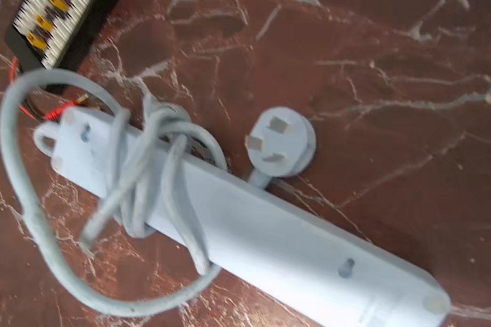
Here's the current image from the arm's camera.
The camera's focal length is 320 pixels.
camera depth of the plug at (282, 138) (inches): 6.9
required jaw opening for the plug at (282, 138) (inches): 1.5
